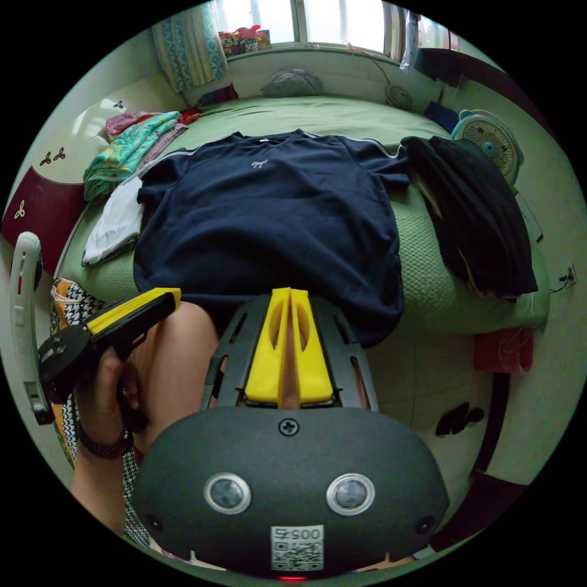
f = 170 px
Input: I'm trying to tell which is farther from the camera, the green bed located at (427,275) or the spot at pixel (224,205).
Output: The spot at pixel (224,205).
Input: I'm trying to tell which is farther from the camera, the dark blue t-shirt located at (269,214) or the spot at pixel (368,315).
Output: The dark blue t-shirt located at (269,214).
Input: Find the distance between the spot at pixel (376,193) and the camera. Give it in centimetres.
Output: 23.9 centimetres.
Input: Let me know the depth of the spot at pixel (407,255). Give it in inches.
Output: 8.5 inches.
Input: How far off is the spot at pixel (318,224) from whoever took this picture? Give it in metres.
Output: 0.232 metres.
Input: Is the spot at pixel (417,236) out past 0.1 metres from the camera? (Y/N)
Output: Y.
